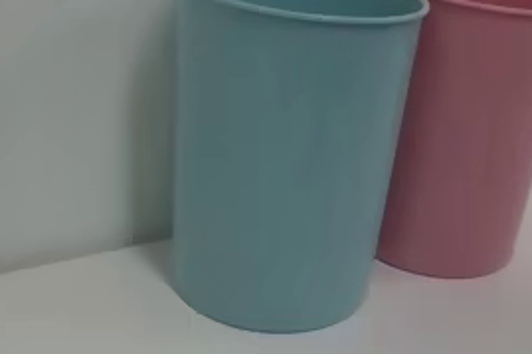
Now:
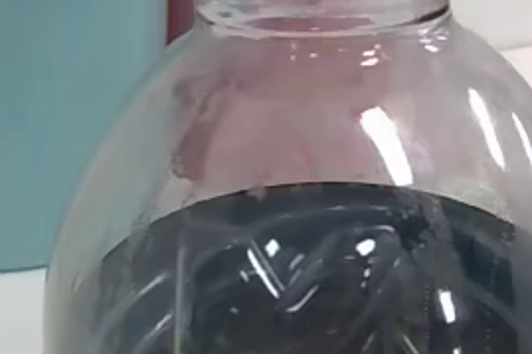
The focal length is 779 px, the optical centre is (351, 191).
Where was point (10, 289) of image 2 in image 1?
[291, 346]
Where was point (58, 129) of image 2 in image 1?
[331, 249]
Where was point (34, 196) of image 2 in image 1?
[310, 289]
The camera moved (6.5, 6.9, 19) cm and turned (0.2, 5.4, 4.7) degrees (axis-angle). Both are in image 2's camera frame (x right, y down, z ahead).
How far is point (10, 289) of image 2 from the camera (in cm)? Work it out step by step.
In image 1: (291, 346)
Lens distortion: small
Corrected for the turn = (291, 346) rotated by (-0.2, -5.4, -4.7) degrees = (230, 358)
Disparity in x = 230 − 10 = 220 px
Pixels from centre = 230 − 351 = -121 px
Depth = (focal length × move right − pixels from centre × move ahead) ÷ disparity = (779 × 6.5 − (-121) × 19) ÷ 220 = (5063.5 − (-2299)) ÷ 220 = 7362.5 ÷ 220 = 33.5 cm
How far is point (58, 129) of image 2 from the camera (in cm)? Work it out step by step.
In image 1: (331, 249)
Lens distortion: small
Corrected for the turn = (331, 249) rotated by (-0.2, -5.4, -4.7) degrees = (262, 257)
Disparity in x = 262 − 58 = 204 px
Pixels from centre = 262 − 351 = -89 px
Depth = (focal length × move right − pixels from centre × move ahead) ÷ disparity = (779 × 6.5 − (-89) × 19) ÷ 204 = (5063.5 − (-1691)) ÷ 204 = 6754.5 ÷ 204 = 33.1 cm
